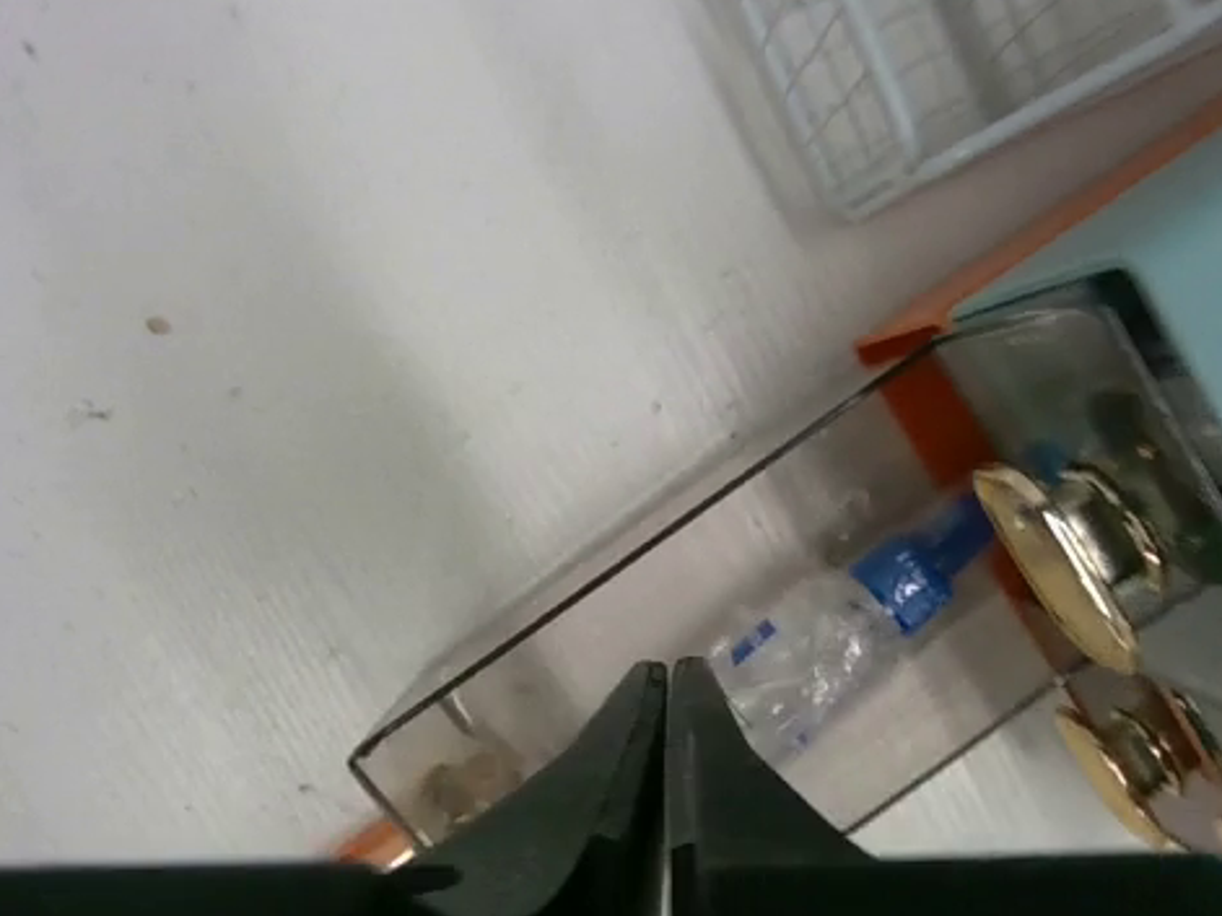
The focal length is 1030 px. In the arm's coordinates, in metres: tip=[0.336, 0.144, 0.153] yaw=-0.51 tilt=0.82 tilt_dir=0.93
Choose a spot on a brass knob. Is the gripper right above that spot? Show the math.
Brass knob: pixel (1075, 535)
Spot straight below the gripper: (623, 590)
Offset right in the picture ~ 0.066 m
Offset up in the picture ~ 0.020 m
Picture right, in the arm's axes = (cos(yaw), sin(yaw)) = (cos(-0.51), sin(-0.51)) = (0.873, -0.488)
Picture up, in the arm's axes = (-sin(yaw), cos(yaw)) = (0.488, 0.873)
Move = offset right * picture right + offset up * picture up = 0.066 * (0.873, -0.488) + 0.020 * (0.488, 0.873) = (0.067, -0.015) m
Goal = tip + move = (0.336, 0.144) + (0.067, -0.015) = (0.403, 0.129) m
Length of the move = sqrt(0.067**2 + (-0.015)**2) = 0.069 m
Lined up (within 0.02 m)? 0.069 >= 0.02, so no
